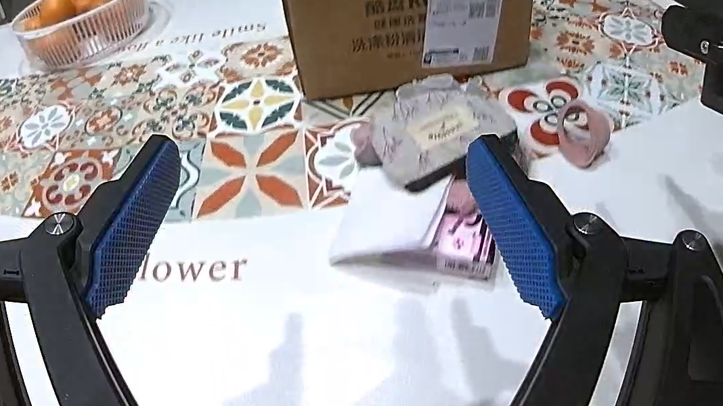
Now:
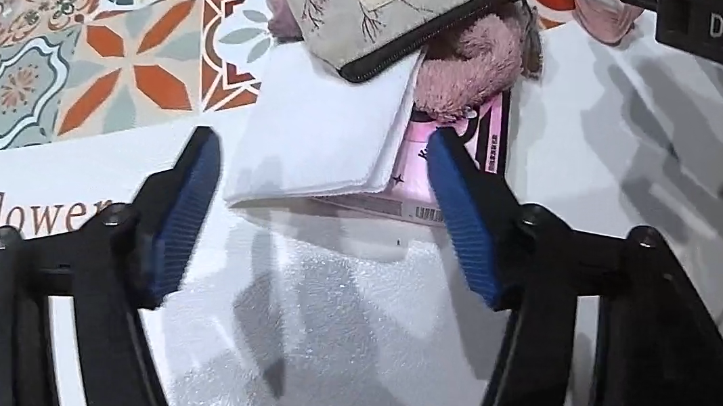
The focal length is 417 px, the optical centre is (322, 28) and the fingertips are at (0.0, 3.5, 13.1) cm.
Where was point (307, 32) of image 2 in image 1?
[386, 164]
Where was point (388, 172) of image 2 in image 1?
[431, 239]
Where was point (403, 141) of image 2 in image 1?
[439, 223]
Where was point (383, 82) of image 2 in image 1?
[430, 192]
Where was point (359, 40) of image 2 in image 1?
[417, 169]
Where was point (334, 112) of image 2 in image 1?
[401, 208]
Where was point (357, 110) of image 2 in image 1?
[414, 207]
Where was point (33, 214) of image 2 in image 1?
[179, 267]
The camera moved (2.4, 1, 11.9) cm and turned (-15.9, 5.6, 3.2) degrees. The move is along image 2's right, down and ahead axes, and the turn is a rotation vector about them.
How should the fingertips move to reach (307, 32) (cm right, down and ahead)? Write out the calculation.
Match in image 1: (386, 164)
Lens distortion: too large to triangulate
Depth ~ 16.5 cm
Right of the camera = (x - centre x) * depth / focal length = (307 - 322) * 16.5 / 417 = -0.6 cm
Down from the camera = (y - centre y) * depth / focal length = (32 - 28) * 16.5 / 417 = 0.2 cm
Offset = (right, down, depth) - fingertips = (-0.6, 0.2, 16.5) - (0.0, 3.5, 13.1) = (-0.6, -3.3, 3.4) cm
Between the fingers? no
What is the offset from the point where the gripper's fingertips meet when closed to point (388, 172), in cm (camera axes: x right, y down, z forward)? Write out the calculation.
Match in image 1: (431, 239)
Lens distortion: too large to triangulate
Depth ~ 11.5 cm
Right of the camera ~ 1.9 cm
Down from the camera ~ 4.2 cm
Offset = (right, down, depth) - fingertips = (1.9, 4.2, 11.5) - (0.0, 3.5, 13.1) = (1.9, 0.7, -1.6) cm
Between the fingers? yes
